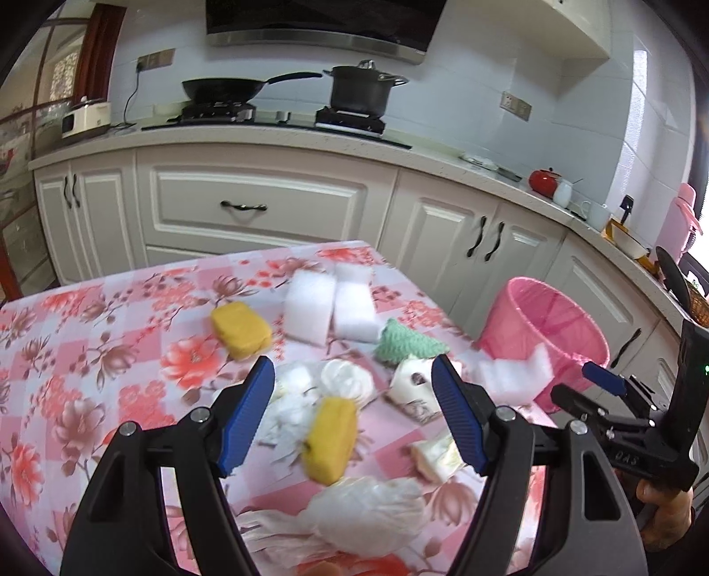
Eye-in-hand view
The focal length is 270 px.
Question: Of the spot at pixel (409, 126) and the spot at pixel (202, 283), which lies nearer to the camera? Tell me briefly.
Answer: The nearer one is the spot at pixel (202, 283).

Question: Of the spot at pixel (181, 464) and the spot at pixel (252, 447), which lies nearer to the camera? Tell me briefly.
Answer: The nearer one is the spot at pixel (181, 464).

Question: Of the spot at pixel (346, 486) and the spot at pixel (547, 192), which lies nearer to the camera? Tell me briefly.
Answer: The nearer one is the spot at pixel (346, 486).

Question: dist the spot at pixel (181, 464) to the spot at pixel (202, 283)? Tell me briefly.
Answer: I'd say 0.356 m.

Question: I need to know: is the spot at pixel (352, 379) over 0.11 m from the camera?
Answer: Yep.

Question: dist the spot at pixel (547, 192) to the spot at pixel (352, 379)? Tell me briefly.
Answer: roughly 1.135 m

